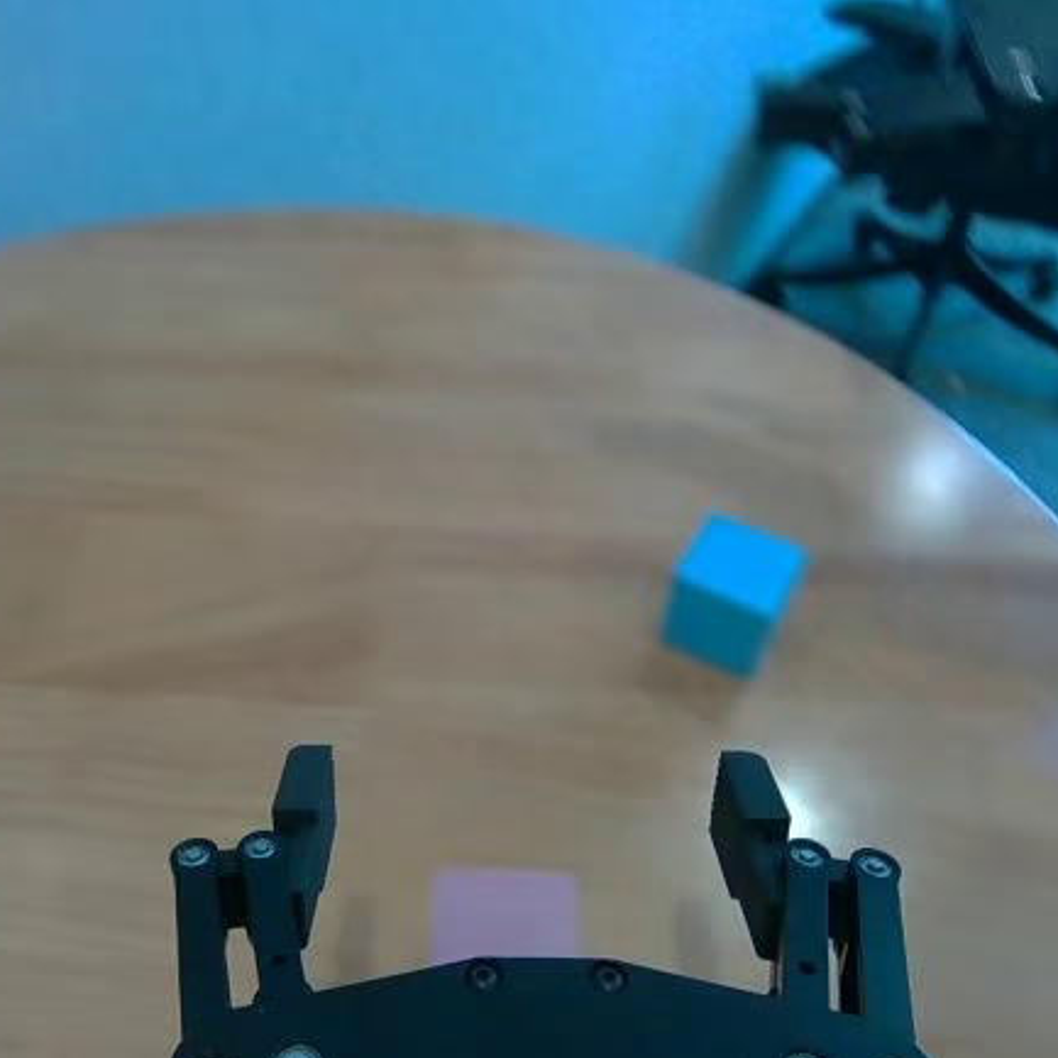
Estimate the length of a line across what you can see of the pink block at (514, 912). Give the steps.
Real span ≈ 3.1 cm
Edge pixels: (433, 917), (580, 909)
Span in the image = √((580 − 433)² + (917 − 909)²) = 147 px
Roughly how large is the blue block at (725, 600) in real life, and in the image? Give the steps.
Real span ≈ 4.2 cm
Edge pixels: (698, 659), (758, 530)
Span in the image = √((758 − 698)² + (659 − 530)²) = 142 px
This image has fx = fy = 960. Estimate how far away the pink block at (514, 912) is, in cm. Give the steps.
Distance = focal length × real span ÷ span in the image = 960 × 3.1 ÷ 147 = 20.2 cm
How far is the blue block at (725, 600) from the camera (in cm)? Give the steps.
Distance = focal length × real span ÷ span in the image = 960 × 4.2 ÷ 142 = 28.4 cm
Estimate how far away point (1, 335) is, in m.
0.414
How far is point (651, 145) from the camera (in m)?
1.204
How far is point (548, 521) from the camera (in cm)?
33.0
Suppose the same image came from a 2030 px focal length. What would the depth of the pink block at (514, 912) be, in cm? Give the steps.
Distance = focal length × real span ÷ span in the image = 2030 × 3.1 ÷ 147 = 42.8 cm
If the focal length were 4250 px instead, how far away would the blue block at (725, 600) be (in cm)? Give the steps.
Distance = focal length × real span ÷ span in the image = 4250 × 4.2 ÷ 142 = 125.7 cm
